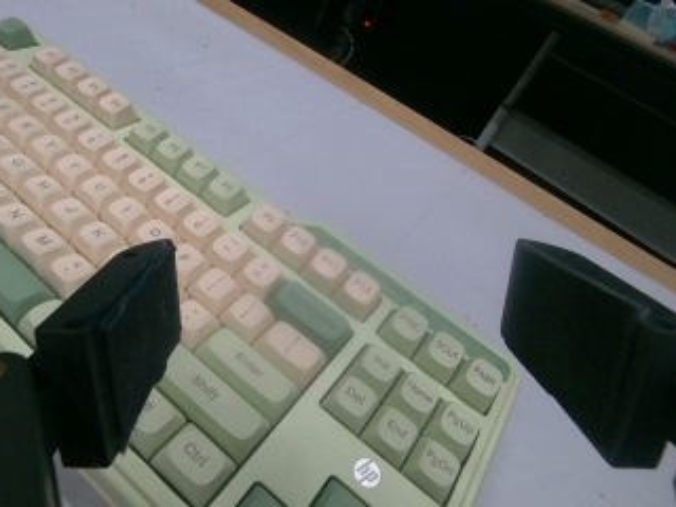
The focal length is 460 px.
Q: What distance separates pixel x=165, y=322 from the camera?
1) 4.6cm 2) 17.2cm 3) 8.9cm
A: 3) 8.9cm
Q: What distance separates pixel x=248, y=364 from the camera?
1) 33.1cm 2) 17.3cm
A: 2) 17.3cm
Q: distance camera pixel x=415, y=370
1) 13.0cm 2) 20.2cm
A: 2) 20.2cm
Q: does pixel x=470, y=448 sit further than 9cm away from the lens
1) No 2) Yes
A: 2) Yes
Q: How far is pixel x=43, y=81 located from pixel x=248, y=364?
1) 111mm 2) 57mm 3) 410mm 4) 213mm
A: 4) 213mm
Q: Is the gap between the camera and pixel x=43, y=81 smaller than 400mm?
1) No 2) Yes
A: 2) Yes
